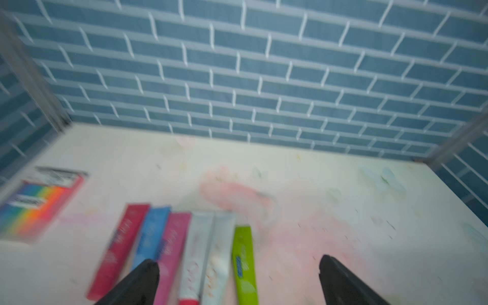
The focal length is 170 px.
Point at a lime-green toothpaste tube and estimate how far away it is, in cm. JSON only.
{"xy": [243, 256], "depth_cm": 29.8}
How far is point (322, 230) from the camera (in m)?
0.363
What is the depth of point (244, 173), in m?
0.442
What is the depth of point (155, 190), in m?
0.372
